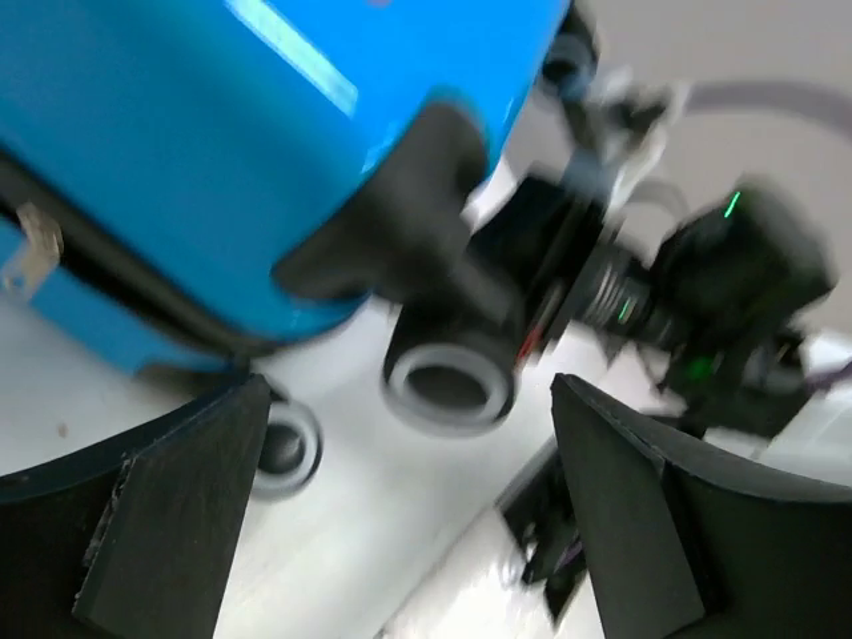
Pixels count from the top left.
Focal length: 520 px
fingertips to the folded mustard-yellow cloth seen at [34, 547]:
not in the image
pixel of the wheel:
[450, 386]
